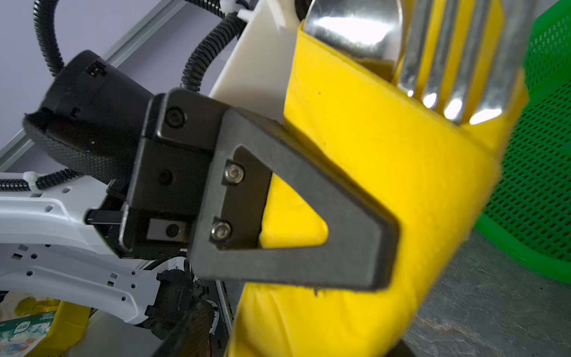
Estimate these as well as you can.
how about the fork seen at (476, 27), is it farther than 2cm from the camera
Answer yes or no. Yes.
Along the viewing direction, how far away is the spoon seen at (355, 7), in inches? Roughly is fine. 3in.
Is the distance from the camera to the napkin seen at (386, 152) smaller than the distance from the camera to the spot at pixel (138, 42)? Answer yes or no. Yes.
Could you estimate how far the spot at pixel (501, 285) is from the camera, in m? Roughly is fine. 0.31m.
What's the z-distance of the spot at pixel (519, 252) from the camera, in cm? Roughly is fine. 24cm.
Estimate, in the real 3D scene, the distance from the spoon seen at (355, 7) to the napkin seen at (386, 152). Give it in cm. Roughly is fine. 4cm.
